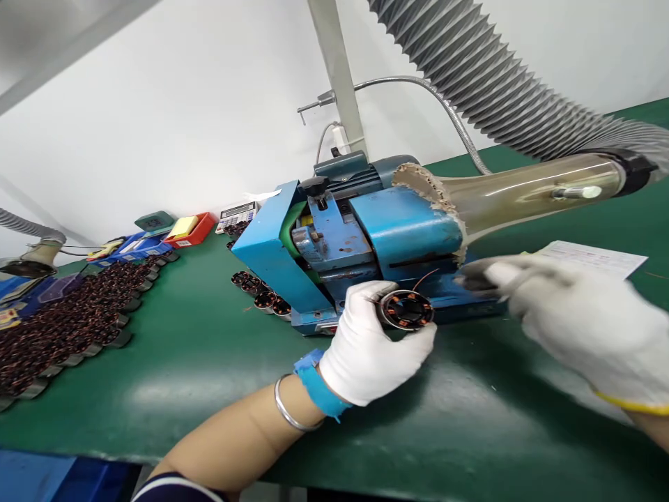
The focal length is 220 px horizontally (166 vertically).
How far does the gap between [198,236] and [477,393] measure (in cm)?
85.6

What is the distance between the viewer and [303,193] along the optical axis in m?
0.310

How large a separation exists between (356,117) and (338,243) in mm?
504

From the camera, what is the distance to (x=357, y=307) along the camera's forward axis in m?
0.207

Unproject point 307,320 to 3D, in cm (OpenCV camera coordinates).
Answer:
(-3.9, 13.0, 31.2)

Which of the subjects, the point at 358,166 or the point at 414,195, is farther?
the point at 358,166

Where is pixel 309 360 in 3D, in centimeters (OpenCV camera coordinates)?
(-2.7, 14.9, 22.5)

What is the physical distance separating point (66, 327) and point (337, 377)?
773 millimetres

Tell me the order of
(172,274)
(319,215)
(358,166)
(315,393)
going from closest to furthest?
(315,393)
(319,215)
(358,166)
(172,274)

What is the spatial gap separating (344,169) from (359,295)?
1.066 feet

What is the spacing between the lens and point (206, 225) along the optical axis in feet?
2.499

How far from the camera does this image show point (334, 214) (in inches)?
11.73

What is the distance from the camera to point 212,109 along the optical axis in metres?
0.985

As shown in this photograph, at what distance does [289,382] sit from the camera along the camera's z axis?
0.220 metres

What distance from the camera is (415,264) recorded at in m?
0.256

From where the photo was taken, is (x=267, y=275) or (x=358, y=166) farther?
(x=358, y=166)

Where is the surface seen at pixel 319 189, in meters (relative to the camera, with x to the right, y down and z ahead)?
(-0.021, -0.113, 0.304)

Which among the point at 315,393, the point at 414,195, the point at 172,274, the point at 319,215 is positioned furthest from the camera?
the point at 172,274

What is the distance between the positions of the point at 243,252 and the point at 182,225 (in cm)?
74.4

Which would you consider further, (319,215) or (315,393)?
(319,215)

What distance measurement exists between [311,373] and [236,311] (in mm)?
473

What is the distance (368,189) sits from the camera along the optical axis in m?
0.423

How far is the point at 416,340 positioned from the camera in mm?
210
